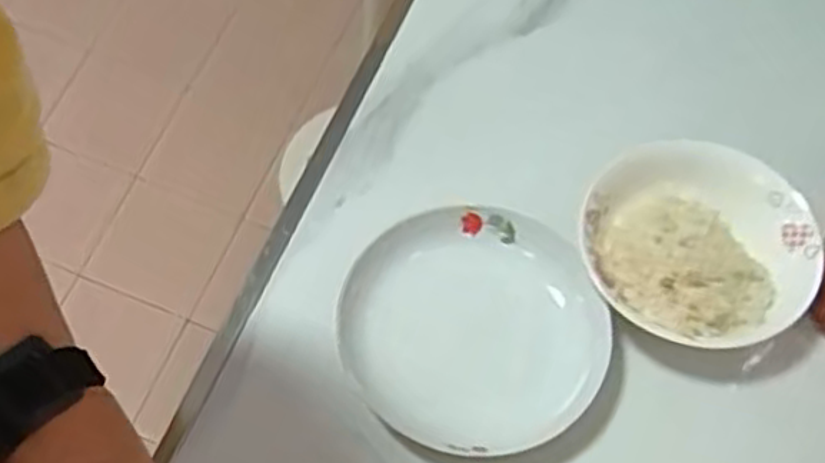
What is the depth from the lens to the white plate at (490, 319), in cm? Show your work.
Edges: (335, 333), (613, 333)
True size across the line of sight ≈ 18.3 cm
Size in the image = 613 - 335 = 278 px
Focal length ≈ 900 px
Depth = focal length · true size / size in the image = 900 · 18.3 / 278 = 59.2 cm
